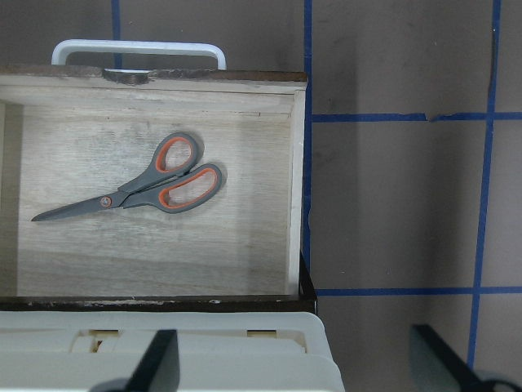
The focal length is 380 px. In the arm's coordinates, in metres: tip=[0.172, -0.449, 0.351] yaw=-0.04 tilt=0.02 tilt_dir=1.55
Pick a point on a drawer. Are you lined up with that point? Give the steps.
Drawer: at (297, 187)
Going straight down, the gripper lands at: (276, 235)
Gap right in the image ~ 0.019 m
Gap up in the image ~ 0.051 m
Image right, in the arm's axes = (cos(yaw), sin(yaw)) = (cos(-0.04), sin(-0.04)) = (0.999, -0.040)
Image up, in the arm's axes = (-sin(yaw), cos(yaw)) = (0.040, 0.999)
Move = gap right * image right + gap up * image up = 0.019 * (0.999, -0.040) + 0.051 * (0.040, 0.999) = (0.021, 0.050) m
New position = tip + move = (0.172, -0.449) + (0.021, 0.050) = (0.193, -0.399) m
Distance to move = sqrt(0.021**2 + 0.050**2) = 0.054 m
Lined up (within 0.02 m)? 0.054 >= 0.02, so no
